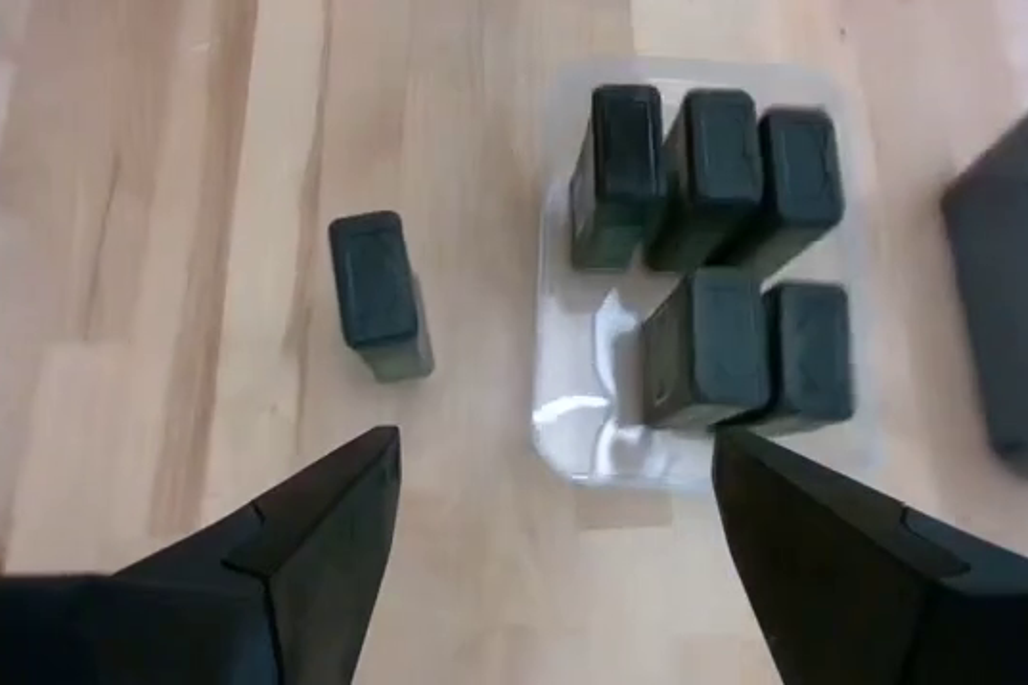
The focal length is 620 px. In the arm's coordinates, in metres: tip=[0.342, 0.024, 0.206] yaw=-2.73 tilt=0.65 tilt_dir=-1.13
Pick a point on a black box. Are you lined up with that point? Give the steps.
Black box: pixel (701, 333)
Spot straight below the gripper: (528, 500)
Error right in the image ≈ 0.068 m
Error up in the image ≈ 0.061 m
Image right, in the arm's axes = (cos(yaw), sin(yaw)) = (cos(-2.73), sin(-2.73)) = (-0.916, -0.400)
Image up, in the arm's axes = (-sin(yaw), cos(yaw)) = (0.400, -0.916)
Move = error right × image right + error up × image up = 0.068 × (-0.916, -0.400) + 0.061 × (0.400, -0.916) = (-0.038, -0.083) m
New position = tip + move = (0.342, 0.024) + (-0.038, -0.083) = (0.304, -0.059) m
Distance to move = √((-0.038)² + (-0.083)²) = 0.091 m
Lined up (within 0.02 m)? 0.091 ≥ 0.02, so no
